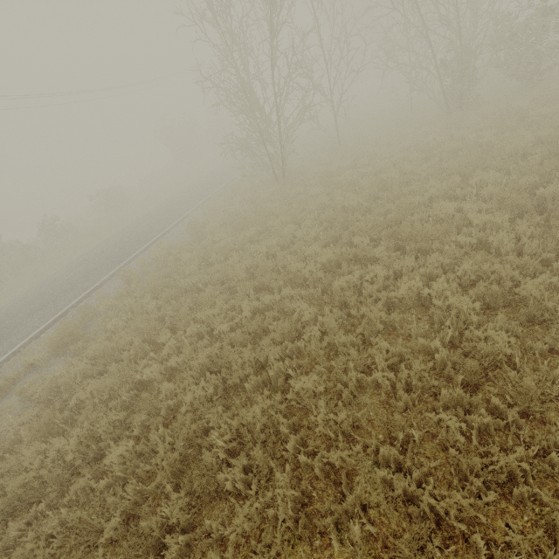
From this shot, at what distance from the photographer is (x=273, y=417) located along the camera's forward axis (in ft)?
13.8

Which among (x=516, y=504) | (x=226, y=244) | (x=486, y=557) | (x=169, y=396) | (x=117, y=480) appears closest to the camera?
(x=486, y=557)

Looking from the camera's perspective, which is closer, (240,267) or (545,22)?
(240,267)

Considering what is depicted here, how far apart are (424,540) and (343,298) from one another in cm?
386

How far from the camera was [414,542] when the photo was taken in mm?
2768

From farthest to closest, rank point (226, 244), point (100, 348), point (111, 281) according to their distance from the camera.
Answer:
point (111, 281) → point (226, 244) → point (100, 348)

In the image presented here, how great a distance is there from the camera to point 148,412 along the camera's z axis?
17.6 feet

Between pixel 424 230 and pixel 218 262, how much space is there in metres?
6.57

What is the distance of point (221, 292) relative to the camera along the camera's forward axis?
8.50 meters

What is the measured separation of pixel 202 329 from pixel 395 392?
4479 millimetres

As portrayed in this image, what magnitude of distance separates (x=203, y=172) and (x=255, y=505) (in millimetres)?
34818

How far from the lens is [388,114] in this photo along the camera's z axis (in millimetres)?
22406

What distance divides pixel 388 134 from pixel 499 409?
1694cm

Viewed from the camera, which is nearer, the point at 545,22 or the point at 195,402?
the point at 195,402

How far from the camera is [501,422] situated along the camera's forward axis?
11.0 feet

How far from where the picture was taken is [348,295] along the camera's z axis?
597cm

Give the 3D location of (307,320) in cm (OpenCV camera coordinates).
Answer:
(57, 84, 577)

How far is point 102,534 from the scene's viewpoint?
3939 millimetres

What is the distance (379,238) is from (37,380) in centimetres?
1026

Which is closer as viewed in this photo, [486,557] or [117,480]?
[486,557]

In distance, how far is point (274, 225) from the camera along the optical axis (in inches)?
429

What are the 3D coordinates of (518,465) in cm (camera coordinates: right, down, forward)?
(257, 200, 301)

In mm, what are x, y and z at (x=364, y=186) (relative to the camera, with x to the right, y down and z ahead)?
(3335, -3643, 10945)
